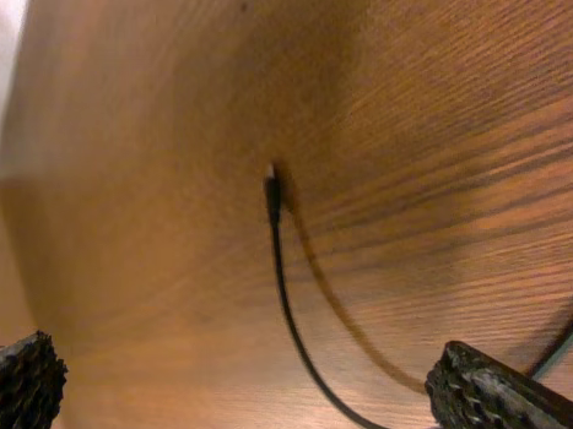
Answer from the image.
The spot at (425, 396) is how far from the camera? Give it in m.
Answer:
0.184 metres
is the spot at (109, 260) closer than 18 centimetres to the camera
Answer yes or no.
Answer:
No
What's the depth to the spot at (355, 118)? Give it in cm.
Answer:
18.5 centimetres
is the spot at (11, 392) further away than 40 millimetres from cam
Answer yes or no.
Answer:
Yes
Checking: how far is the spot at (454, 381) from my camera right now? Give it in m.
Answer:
0.091 metres
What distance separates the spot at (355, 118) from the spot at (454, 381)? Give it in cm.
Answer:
12.4 centimetres
